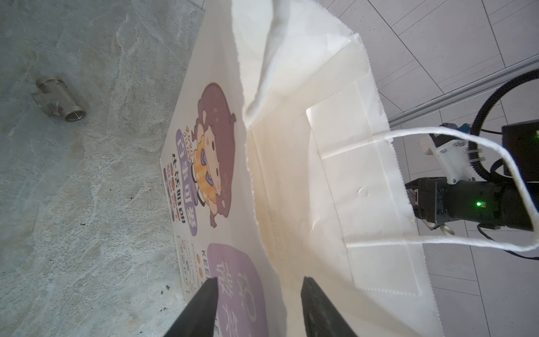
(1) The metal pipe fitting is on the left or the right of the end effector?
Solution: left
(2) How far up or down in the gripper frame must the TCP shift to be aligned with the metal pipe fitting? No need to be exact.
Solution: up by 68 mm
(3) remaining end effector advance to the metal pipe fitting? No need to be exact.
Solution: 186 mm
